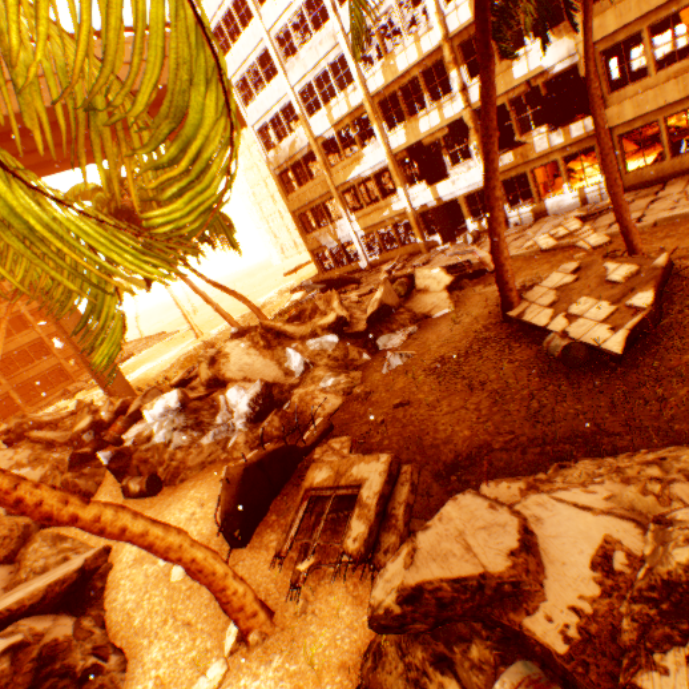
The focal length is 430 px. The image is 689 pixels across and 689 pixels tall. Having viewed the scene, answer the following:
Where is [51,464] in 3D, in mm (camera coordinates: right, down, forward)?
(-9012, 3731, 12865)

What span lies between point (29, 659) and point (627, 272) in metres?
11.9

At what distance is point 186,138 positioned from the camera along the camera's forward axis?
1931 mm

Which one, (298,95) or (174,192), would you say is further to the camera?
(298,95)

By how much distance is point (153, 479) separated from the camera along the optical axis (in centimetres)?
1012

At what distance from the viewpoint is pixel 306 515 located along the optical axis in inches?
270

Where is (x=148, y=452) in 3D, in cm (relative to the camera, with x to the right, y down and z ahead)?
(-524, 292, 1119)

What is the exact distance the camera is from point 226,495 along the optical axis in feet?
21.6

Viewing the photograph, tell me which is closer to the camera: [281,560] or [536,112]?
[281,560]

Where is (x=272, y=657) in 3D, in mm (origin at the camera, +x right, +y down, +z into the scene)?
(-864, 3725, 4844)

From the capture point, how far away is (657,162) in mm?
16785

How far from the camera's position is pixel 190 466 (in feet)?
34.5

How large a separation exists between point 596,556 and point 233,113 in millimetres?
4599

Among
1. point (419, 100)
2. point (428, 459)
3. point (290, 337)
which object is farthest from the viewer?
point (419, 100)

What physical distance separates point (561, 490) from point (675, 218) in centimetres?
1211

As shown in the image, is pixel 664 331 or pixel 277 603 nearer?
pixel 277 603

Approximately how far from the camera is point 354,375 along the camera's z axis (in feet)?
38.3

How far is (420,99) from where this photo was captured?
2596cm

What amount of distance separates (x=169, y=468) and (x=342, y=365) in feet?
17.6

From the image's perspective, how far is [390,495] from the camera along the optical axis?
17.7 feet

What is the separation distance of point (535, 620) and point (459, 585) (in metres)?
0.66

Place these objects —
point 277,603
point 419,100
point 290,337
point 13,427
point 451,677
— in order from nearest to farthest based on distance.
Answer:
point 451,677
point 277,603
point 290,337
point 13,427
point 419,100

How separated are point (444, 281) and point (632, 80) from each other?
29.5 m
